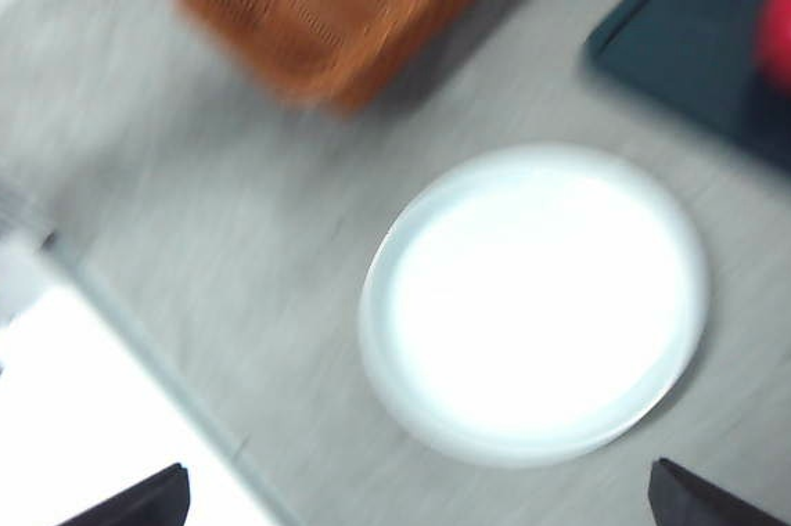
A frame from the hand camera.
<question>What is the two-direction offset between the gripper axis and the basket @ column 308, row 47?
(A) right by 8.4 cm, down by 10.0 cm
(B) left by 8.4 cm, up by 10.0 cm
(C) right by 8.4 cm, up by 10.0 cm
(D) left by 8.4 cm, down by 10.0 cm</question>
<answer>(B) left by 8.4 cm, up by 10.0 cm</answer>
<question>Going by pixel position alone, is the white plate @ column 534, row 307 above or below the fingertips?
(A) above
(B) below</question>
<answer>(A) above</answer>
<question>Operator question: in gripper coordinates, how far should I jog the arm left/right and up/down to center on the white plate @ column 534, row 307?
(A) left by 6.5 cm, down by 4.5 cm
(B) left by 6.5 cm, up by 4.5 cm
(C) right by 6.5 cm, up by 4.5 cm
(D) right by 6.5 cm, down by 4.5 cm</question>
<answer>(D) right by 6.5 cm, down by 4.5 cm</answer>
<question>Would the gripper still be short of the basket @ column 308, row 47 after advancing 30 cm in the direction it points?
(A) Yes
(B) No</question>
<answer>(A) Yes</answer>
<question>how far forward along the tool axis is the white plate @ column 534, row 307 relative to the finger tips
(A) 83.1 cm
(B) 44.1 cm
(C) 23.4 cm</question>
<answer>(C) 23.4 cm</answer>
